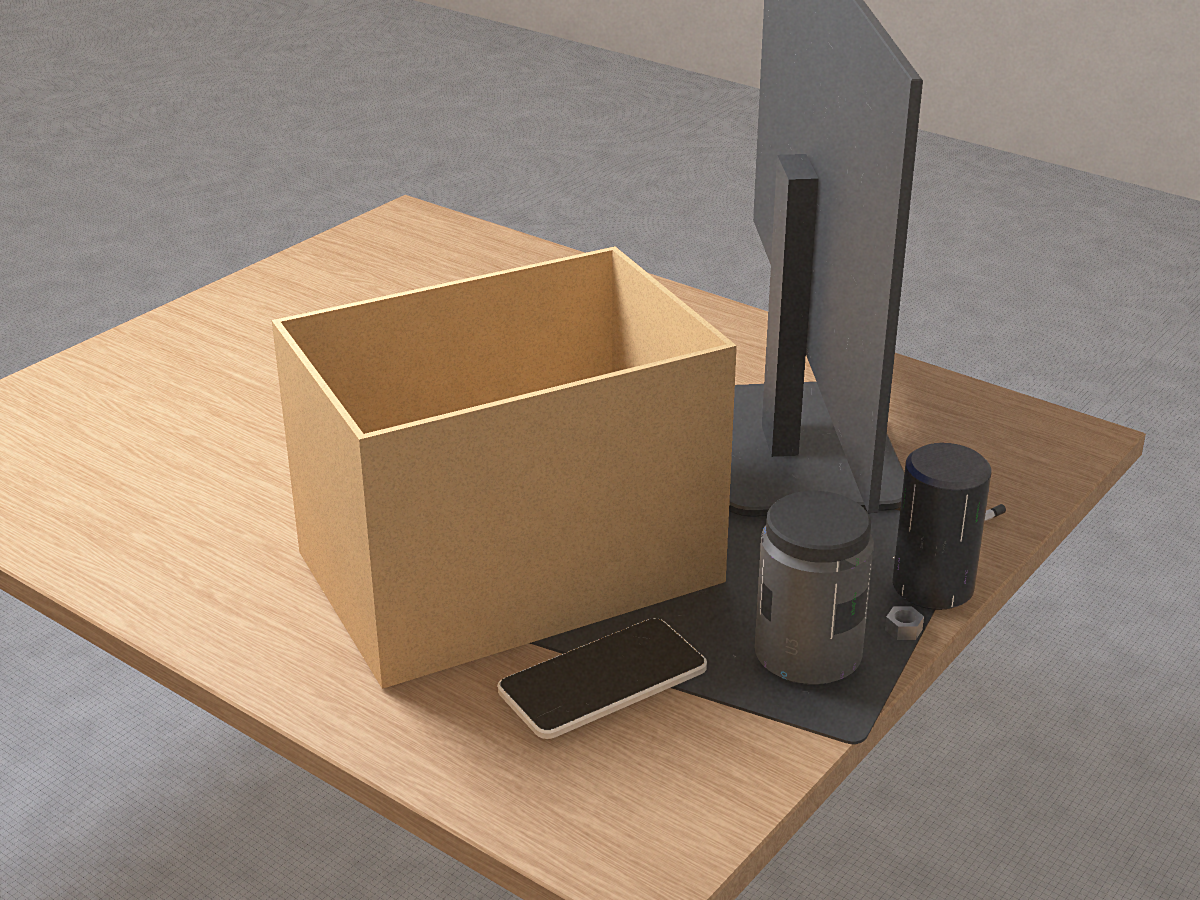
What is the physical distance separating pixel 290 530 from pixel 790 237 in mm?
497

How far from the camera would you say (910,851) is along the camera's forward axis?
6.880ft

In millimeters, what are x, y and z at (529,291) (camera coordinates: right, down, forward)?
(-59, -132, 1370)

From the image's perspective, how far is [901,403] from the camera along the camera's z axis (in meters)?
1.612

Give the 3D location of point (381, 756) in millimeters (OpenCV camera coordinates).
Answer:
(-157, 220, 1183)

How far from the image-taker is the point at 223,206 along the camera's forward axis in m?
3.858

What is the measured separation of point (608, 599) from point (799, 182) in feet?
1.246

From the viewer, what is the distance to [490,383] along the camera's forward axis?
1396 millimetres

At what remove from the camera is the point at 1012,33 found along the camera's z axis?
399.9 centimetres

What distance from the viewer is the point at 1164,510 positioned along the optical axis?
9.053ft

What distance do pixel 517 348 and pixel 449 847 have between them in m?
0.445

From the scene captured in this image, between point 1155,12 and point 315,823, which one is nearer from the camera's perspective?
point 315,823

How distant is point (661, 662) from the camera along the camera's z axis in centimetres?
125.5

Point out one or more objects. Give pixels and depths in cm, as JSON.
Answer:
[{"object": "monitor", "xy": [828, 256], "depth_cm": 134.5}, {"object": "nut", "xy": [904, 623], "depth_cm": 128.7}]

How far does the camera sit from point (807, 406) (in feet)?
5.190

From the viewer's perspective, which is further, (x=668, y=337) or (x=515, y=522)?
(x=668, y=337)

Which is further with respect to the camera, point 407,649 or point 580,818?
point 407,649

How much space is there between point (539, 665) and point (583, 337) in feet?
1.017
